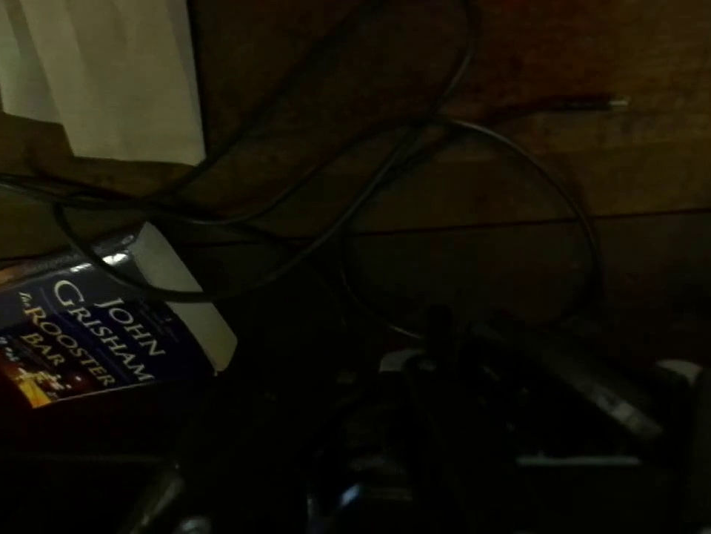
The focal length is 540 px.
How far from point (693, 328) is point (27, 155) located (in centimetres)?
42.3

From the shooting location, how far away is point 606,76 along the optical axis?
24.0 centimetres

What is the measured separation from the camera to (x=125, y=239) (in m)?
0.355

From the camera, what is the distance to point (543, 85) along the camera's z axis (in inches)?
9.85

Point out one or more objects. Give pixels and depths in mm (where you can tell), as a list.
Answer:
- loose black cable (395, 162)
- dim slanted bar (587, 392)
- paperback book (92, 326): 390 mm

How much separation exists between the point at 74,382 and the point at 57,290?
4.19 inches

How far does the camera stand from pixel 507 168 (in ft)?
0.913

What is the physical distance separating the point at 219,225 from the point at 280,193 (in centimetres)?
5.1

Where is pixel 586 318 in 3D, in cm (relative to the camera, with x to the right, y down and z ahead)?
(13.9, 3.1, 31.7)

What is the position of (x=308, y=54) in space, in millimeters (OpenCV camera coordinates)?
(-23, -106, 276)

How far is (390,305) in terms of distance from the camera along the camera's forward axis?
0.354 m

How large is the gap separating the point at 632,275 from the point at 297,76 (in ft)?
0.693

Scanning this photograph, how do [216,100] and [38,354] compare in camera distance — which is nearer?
[216,100]

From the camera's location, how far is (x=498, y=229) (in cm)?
30.0

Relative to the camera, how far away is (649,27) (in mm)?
225

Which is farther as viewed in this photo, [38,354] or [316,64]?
[38,354]

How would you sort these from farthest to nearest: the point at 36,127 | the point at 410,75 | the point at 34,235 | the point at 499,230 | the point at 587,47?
the point at 34,235
the point at 36,127
the point at 499,230
the point at 410,75
the point at 587,47

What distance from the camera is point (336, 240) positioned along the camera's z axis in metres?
0.334
